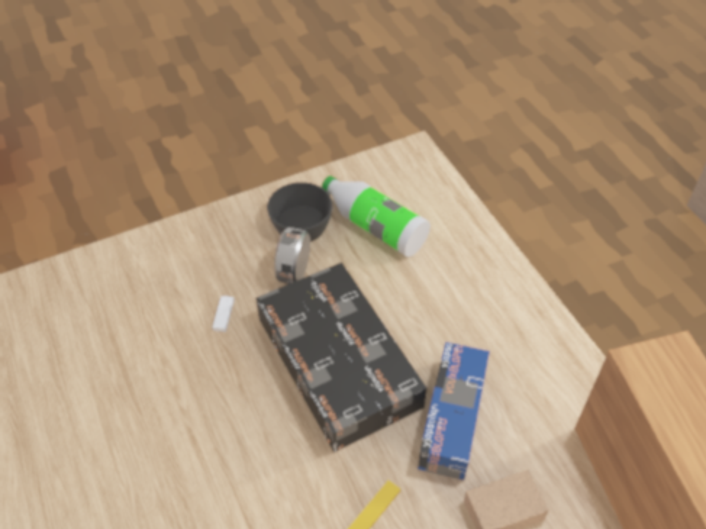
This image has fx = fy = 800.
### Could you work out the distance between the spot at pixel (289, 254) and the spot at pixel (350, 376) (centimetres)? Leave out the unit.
22.0

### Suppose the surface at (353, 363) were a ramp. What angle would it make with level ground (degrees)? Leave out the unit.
0

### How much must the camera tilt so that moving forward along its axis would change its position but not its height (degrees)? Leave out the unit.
51

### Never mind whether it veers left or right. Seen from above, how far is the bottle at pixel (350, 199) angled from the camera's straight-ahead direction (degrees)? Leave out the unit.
49

